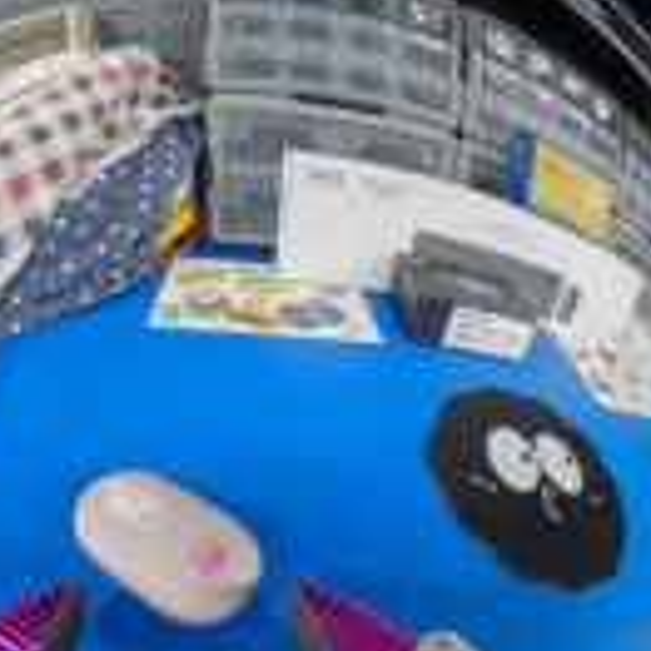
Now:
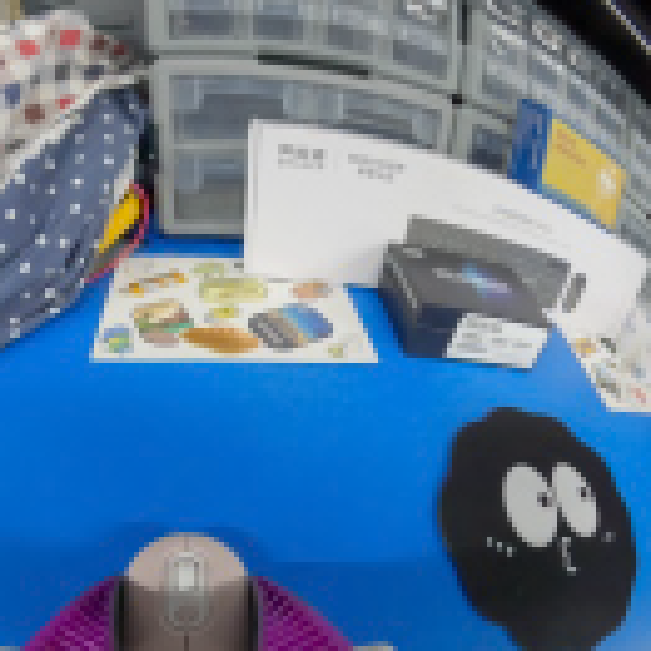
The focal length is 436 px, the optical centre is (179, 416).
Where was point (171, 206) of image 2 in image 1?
[218, 218]
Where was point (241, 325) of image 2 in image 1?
[271, 310]
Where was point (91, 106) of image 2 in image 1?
[159, 130]
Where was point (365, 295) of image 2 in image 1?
[378, 299]
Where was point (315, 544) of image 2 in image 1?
[319, 458]
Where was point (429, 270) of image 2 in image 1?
[430, 274]
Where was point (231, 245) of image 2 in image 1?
[266, 255]
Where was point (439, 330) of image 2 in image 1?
[435, 320]
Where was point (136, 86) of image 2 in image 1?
[195, 116]
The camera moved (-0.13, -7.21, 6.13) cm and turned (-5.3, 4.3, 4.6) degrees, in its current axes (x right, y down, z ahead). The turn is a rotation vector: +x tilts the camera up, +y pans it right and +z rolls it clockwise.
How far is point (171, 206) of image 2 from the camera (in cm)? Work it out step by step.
Same point in image 1: (218, 218)
Lens distortion: too large to triangulate
Estimated depth ≈ 39.3 cm
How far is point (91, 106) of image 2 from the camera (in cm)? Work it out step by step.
Same point in image 1: (159, 130)
Lens distortion: too large to triangulate
Estimated depth ≈ 30.1 cm
